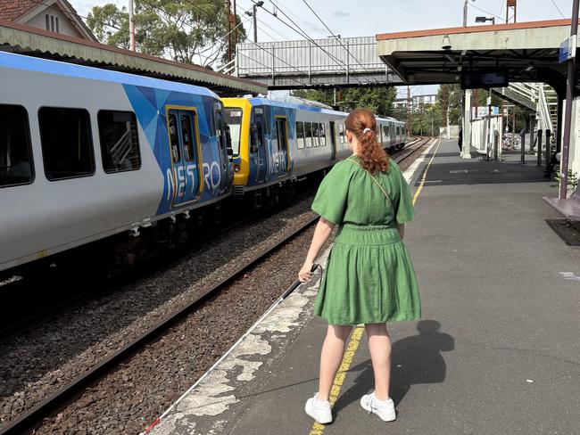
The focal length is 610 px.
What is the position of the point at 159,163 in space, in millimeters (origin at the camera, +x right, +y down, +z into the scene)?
(-1911, -789, 8852)

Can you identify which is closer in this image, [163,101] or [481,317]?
[481,317]

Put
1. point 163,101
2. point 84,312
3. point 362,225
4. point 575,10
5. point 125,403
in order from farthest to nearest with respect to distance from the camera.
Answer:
1. point 575,10
2. point 163,101
3. point 84,312
4. point 125,403
5. point 362,225

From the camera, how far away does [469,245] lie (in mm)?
9117

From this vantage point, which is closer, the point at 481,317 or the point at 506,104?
the point at 481,317

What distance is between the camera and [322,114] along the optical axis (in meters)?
21.5

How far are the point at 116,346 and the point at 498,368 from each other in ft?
11.8

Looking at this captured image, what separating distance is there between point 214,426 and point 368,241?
4.98 feet

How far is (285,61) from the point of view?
115 feet

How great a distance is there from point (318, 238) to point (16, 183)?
355 cm

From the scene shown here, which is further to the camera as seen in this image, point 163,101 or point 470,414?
point 163,101

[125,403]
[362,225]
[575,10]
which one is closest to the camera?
[362,225]

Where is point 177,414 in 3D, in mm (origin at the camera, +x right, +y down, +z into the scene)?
(-753, 1319, 4039)

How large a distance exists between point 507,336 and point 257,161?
32.8 ft

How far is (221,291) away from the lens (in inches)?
313

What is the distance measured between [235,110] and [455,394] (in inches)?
437

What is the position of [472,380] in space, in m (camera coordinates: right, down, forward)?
(1.29, 1.15, 4.29)

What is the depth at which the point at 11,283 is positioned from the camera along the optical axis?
8.12m

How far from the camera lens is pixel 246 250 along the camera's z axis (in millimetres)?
10922

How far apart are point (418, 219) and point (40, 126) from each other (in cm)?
759

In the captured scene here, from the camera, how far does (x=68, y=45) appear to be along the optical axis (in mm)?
10523

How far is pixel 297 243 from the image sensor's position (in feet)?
37.2

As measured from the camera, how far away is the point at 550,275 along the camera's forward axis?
717 cm
